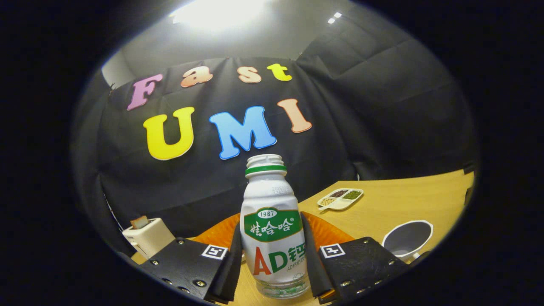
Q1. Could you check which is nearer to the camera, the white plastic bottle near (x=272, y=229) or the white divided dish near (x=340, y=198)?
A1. the white plastic bottle

